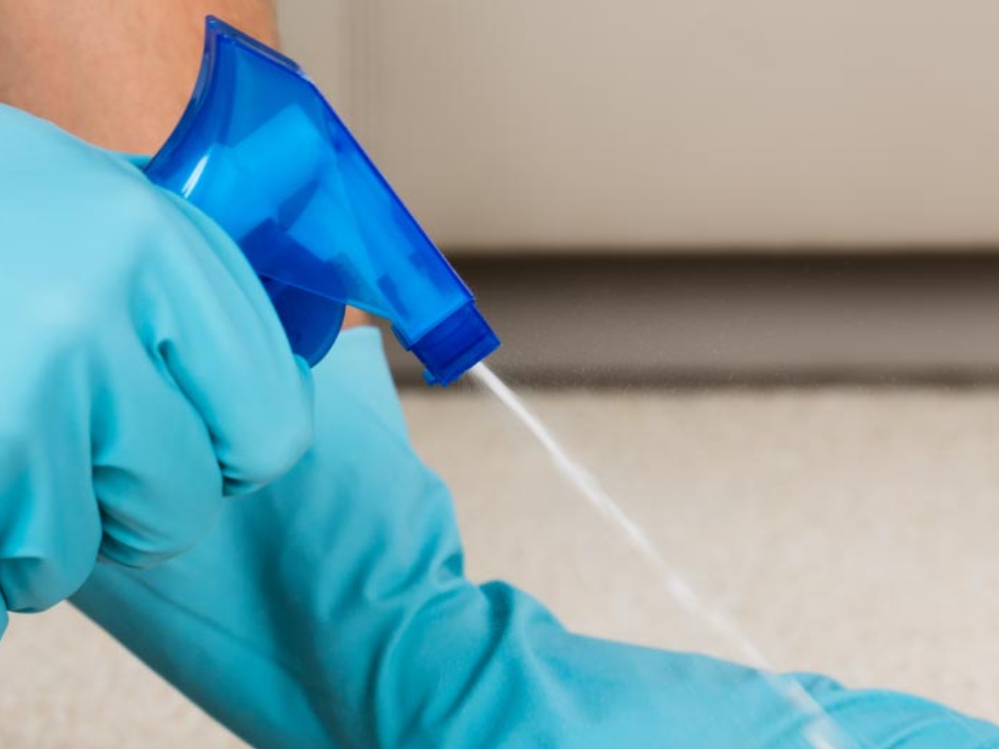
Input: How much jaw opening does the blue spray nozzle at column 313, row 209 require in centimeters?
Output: Around 2.9 centimeters.
